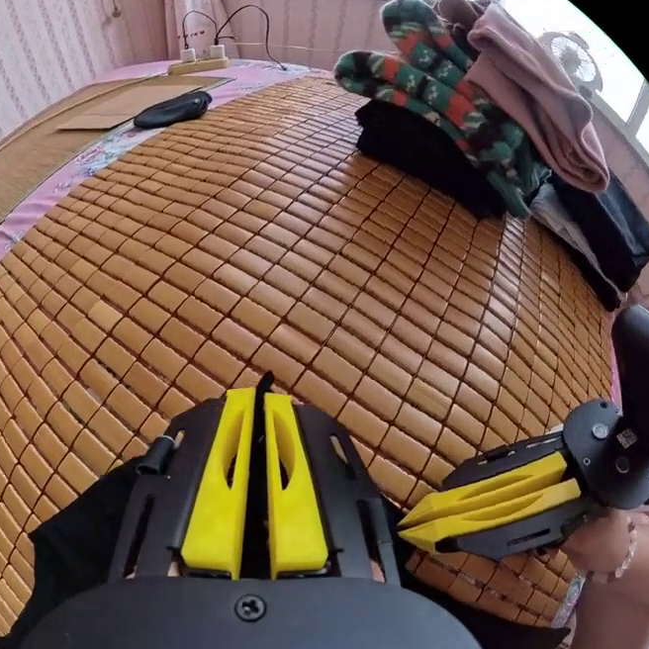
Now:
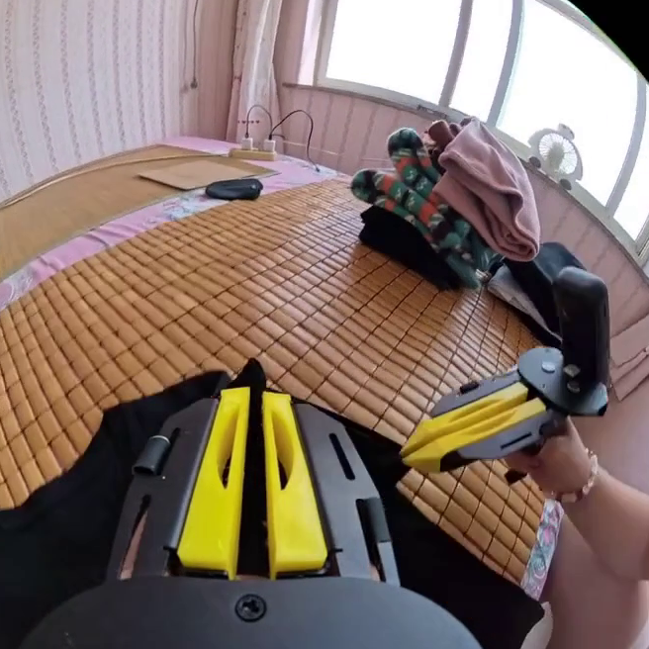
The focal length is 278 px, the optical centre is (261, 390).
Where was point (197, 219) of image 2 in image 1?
[122, 164]
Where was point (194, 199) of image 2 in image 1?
[120, 137]
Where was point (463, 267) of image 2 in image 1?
[508, 188]
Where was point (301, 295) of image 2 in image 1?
[282, 257]
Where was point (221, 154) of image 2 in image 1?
[158, 75]
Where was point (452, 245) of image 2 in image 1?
[498, 159]
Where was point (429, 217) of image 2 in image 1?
[464, 116]
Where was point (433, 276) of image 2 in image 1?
[469, 200]
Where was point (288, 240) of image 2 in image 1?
[252, 166]
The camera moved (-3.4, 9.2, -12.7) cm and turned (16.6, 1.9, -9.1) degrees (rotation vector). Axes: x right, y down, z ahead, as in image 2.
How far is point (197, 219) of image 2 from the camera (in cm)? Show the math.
In image 1: (122, 164)
Lens distortion: too large to triangulate
Estimated depth ≈ 49.6 cm
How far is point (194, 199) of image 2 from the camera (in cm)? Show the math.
In image 1: (120, 137)
Lens distortion: too large to triangulate
Estimated depth ≈ 55.8 cm
